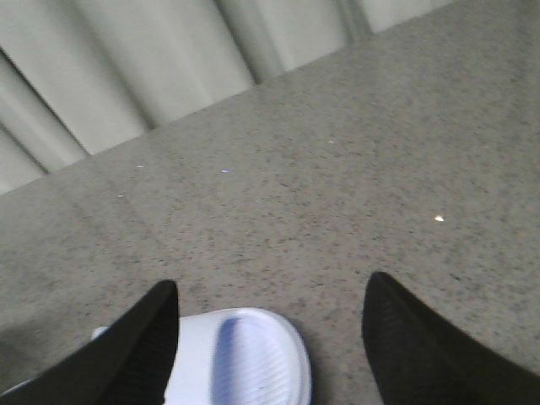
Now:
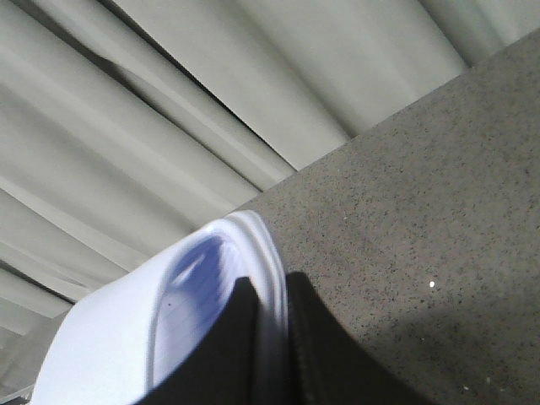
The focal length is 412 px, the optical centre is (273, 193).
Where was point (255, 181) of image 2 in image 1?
[40, 161]
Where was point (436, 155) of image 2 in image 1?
[210, 147]
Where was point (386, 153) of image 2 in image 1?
[173, 144]
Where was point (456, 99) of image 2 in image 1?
[236, 107]
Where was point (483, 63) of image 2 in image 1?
[262, 83]
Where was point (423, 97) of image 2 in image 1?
[214, 103]
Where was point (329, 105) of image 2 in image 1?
[129, 93]
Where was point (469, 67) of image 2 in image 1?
[253, 86]
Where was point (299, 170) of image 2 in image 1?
[91, 154]
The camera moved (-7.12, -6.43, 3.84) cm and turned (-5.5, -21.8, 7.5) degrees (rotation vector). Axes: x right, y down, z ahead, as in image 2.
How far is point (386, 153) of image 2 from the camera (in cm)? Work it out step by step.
Match in image 1: (173, 144)
Lens distortion: small
With the camera's turn undone = (173, 144) rotated by (5.5, 21.8, -7.5) degrees = (323, 108)
Shift in x = 323 − 386 = -63 px
Pixels from centre = 323 − 273 = 50 px
Depth = (focal length × move right − pixels from centre × move ahead) ÷ shift = (412 × (-7.12) − 50 × 3.84) ÷ (-63) = (-2933.44 − 192) ÷ (-63) = -3125.44 ÷ (-63) = 49.6 cm
